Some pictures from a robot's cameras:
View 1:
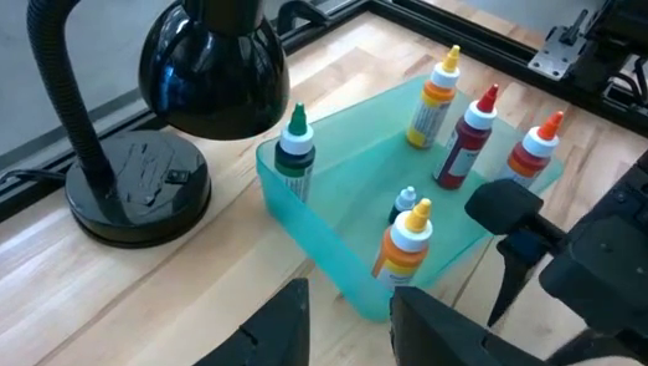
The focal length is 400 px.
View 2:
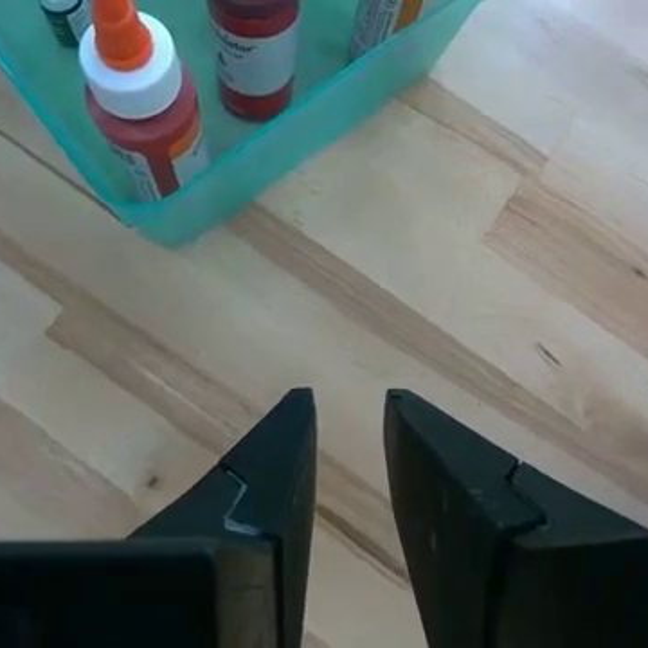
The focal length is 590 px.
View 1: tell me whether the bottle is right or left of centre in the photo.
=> Right
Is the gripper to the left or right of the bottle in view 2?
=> Right
